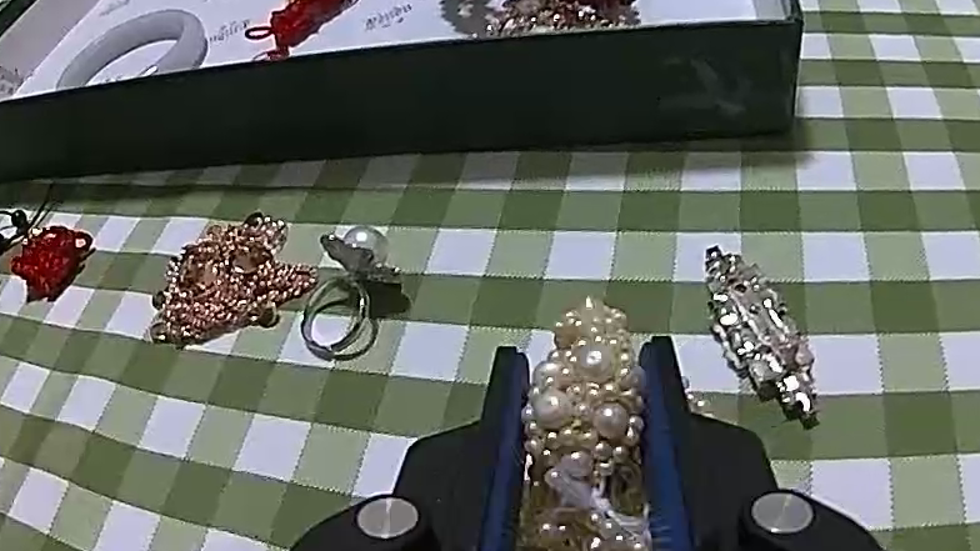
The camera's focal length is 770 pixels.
Query: Suppose the silver brooch near x=758, y=332 gets flicked horizontally so it crosses the whole picture before leaving. Does it go left or right?
Result: left
Query: A vertical line starts at the photo's centre and slides sideways. To reach a side edge without ever crossing the silver brooch near x=758, y=332, which way should it slide, right or left?
Result: left
